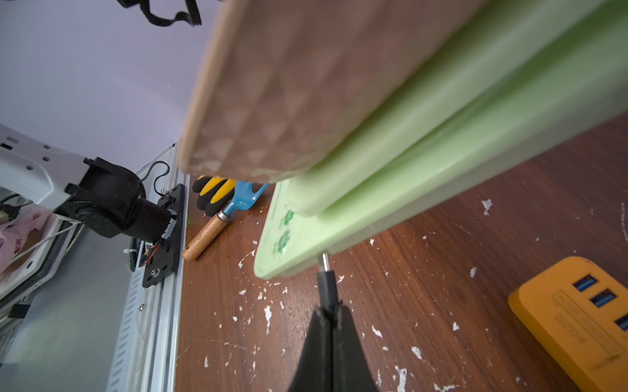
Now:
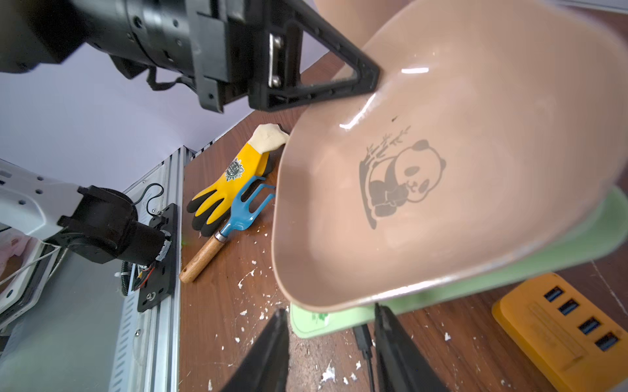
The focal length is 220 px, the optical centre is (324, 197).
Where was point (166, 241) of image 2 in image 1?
[172, 220]
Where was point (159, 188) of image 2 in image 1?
[165, 167]
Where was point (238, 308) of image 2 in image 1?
[237, 287]
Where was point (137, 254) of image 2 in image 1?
[143, 230]
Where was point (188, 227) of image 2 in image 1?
[194, 207]
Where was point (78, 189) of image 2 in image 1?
[85, 160]
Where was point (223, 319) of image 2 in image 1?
[222, 298]
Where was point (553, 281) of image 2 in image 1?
[585, 268]
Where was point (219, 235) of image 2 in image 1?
[222, 214]
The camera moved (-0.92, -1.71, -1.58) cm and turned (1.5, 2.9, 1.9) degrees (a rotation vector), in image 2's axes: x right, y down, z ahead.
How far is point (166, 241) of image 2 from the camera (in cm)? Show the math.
Match in image 1: (172, 220)
Lens distortion: small
With the camera's turn undone = (172, 220) rotated by (-1.5, -2.9, -1.9) degrees = (155, 232)
Parallax in x = 155 − 166 = -11 px
Pixels from centre = 155 − 324 = -169 px
Depth = (focal length × move right − pixels from centre × move ahead) / parallax = (220 × (-0.92) − (-169) × (-1.58)) / (-11) = (-202.4 − 267.02) / (-11) = -469.42 / (-11) = 42.7 cm
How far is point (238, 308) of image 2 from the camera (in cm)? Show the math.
Match in image 1: (237, 287)
Lens distortion: small, but non-square pixels can throw off triangulation
Estimated depth ≈ 30.1 cm
